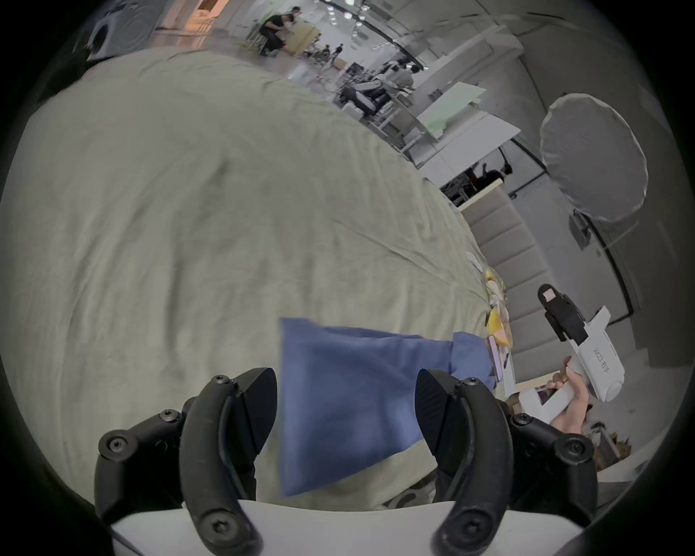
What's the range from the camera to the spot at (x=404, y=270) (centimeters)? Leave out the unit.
33.4

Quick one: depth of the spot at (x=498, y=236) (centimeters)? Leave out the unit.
96.9

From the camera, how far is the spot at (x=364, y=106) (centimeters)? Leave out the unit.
281.0

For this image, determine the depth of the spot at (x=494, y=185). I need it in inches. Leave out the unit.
40.8

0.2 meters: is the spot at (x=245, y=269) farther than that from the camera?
No.

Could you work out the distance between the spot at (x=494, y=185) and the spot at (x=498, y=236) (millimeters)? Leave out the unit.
381

